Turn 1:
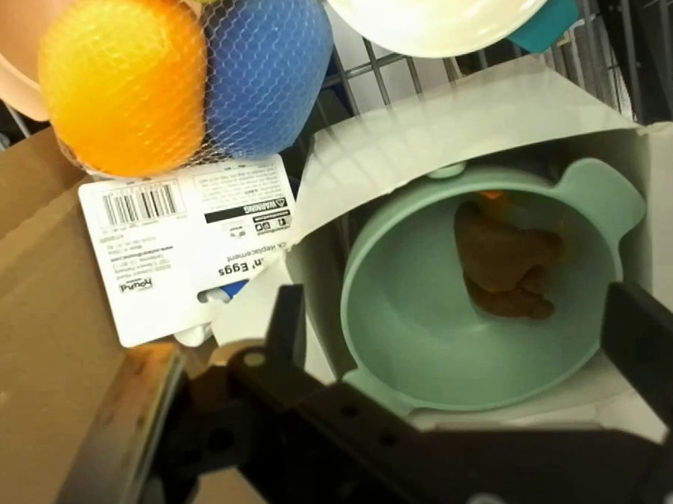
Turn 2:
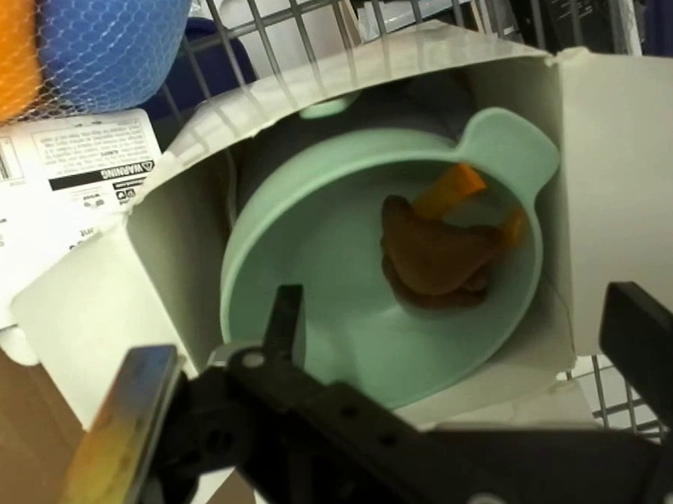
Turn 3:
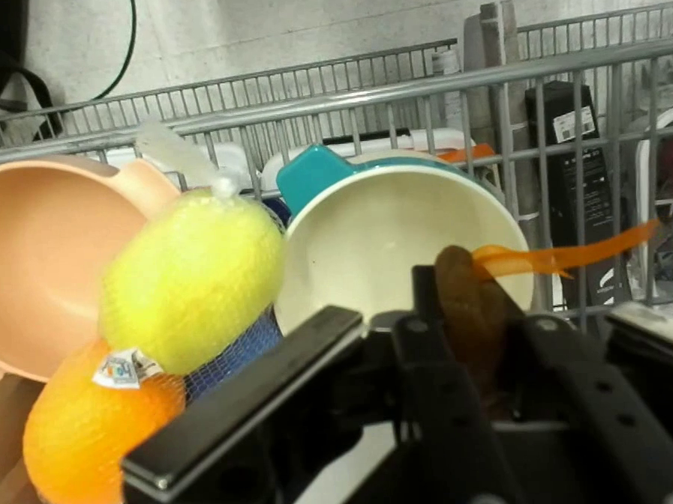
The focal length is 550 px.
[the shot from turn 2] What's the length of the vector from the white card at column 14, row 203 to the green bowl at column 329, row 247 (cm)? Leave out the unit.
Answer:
12
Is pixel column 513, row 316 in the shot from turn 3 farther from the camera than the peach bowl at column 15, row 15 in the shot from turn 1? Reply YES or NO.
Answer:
NO
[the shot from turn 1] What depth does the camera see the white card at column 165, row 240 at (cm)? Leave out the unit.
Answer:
26
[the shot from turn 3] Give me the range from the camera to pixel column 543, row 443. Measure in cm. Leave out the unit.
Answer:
9
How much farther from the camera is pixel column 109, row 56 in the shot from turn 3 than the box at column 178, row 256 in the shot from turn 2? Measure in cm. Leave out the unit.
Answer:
75
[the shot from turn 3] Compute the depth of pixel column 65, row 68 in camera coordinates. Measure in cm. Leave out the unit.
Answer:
98
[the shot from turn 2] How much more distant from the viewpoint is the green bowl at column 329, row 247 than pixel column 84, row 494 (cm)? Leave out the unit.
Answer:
15
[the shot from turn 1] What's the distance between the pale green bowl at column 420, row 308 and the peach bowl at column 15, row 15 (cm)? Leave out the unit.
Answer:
26
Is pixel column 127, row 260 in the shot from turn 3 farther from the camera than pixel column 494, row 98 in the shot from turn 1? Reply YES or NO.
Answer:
NO
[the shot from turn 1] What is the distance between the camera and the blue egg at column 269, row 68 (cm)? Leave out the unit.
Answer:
24
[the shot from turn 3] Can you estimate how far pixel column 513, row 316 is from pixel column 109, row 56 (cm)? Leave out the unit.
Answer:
101
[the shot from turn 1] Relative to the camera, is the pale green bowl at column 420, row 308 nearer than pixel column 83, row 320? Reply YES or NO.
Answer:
NO
